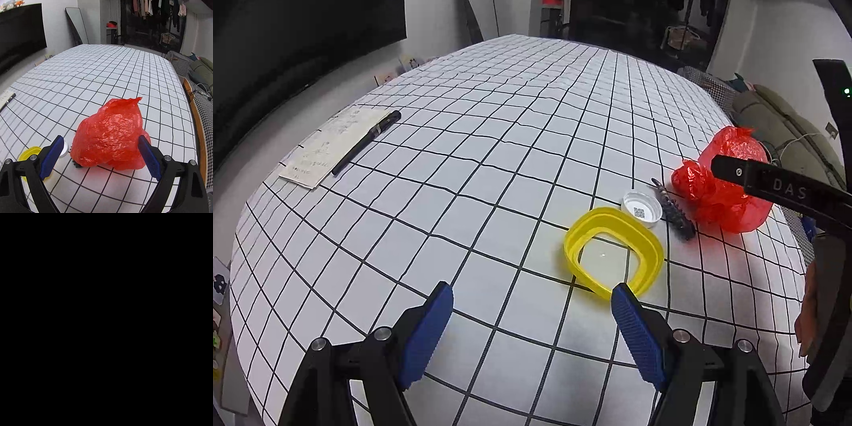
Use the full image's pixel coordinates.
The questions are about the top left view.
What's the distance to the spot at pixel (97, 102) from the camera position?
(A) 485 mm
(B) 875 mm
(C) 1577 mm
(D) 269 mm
(D)
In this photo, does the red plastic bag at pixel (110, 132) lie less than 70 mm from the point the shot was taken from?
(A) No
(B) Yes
(A)
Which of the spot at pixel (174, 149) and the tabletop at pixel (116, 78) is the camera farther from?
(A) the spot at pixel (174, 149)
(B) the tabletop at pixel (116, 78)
(B)
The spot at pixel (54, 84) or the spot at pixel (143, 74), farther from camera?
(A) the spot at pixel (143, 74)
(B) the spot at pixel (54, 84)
(A)
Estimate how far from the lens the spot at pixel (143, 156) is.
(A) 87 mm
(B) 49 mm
(A)
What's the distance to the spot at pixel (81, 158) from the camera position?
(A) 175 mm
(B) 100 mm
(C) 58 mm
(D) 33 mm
(B)
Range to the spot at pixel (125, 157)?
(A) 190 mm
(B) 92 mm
(B)
